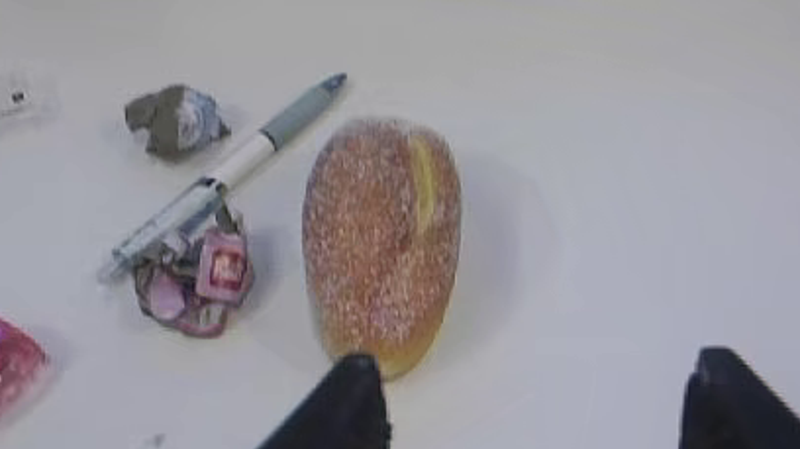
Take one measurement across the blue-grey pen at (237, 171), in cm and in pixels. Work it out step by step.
Actual span ≈ 14.4 cm
Edge pixels: (103, 281), (342, 86)
Span in the image = sqrt((342 - 103)^2 + (281 - 86)^2) = 308 px
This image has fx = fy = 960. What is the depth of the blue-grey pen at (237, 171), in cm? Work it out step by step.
Depth = focal length * actual span / span in the image = 960 * 14.4 / 308 = 44.9 cm
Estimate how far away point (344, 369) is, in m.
0.112
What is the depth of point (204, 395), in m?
0.374
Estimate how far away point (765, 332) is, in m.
0.400
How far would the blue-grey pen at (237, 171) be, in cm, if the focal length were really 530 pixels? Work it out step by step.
Depth = focal length * actual span / span in the image = 530 * 14.4 / 308 = 24.8 cm
